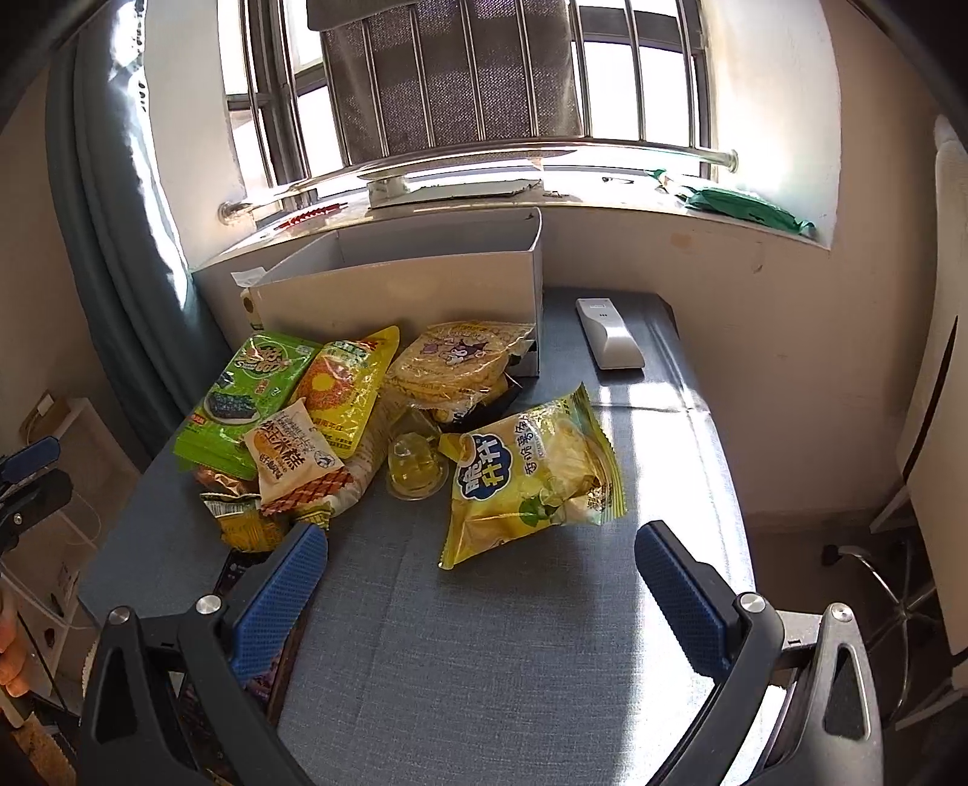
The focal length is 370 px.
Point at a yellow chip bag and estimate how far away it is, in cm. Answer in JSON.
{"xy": [533, 477], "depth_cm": 19.7}
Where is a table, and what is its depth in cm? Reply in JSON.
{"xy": [515, 665], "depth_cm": 16.2}
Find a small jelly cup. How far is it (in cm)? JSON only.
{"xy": [418, 465], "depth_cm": 25.6}
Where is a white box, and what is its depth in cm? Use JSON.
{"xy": [398, 290], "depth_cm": 29.9}
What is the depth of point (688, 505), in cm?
21.7
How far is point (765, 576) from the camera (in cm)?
67.5
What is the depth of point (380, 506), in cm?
24.8
